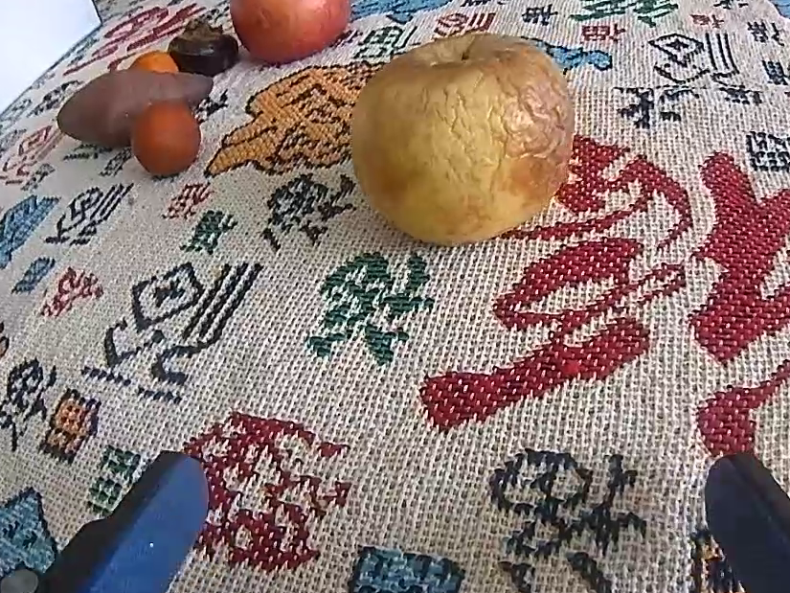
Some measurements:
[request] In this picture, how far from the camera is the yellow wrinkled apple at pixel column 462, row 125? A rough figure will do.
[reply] Approximately 0.15 m.
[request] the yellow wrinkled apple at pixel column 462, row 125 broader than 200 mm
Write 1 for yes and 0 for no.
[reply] 0
